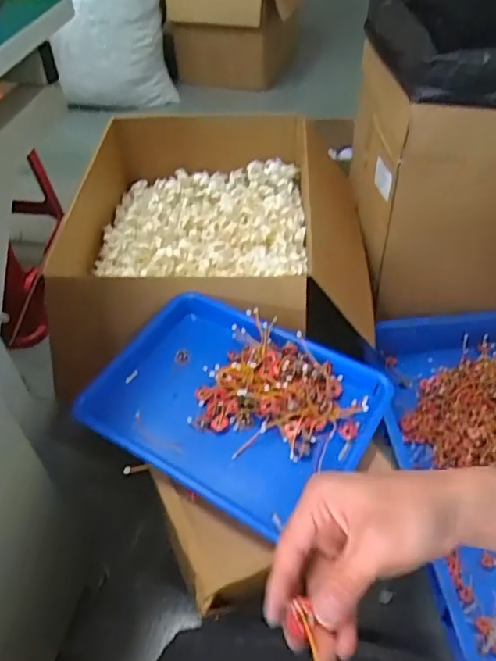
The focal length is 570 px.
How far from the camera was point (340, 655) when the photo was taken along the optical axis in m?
0.326

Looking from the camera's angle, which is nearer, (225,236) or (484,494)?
(484,494)

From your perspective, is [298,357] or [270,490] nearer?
[270,490]

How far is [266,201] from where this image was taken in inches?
48.24

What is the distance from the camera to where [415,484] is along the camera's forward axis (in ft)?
1.165

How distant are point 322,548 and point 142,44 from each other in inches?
72.20

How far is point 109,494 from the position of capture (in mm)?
936

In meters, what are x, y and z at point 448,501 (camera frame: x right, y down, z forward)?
(0.123, 0.104, 0.350)

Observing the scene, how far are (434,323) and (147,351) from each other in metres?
0.618

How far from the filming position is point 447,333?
3.705 ft

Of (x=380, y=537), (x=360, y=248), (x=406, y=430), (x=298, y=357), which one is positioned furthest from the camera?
(x=360, y=248)

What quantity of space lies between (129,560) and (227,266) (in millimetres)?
562

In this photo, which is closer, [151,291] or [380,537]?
[380,537]

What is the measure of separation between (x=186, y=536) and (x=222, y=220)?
0.776m

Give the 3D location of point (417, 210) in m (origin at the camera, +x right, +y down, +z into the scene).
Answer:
(0.296, -0.210, 0.986)

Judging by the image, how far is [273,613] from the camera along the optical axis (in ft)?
1.082

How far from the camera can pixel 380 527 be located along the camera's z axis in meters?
0.337

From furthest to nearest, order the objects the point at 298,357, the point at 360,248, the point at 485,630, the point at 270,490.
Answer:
the point at 360,248 > the point at 485,630 > the point at 298,357 > the point at 270,490

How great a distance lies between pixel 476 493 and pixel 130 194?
106.9cm

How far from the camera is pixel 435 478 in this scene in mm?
363

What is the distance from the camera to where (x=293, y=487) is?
25.25 inches

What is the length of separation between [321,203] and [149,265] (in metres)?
0.421

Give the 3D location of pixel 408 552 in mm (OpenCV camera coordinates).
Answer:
(94, 131, 338)
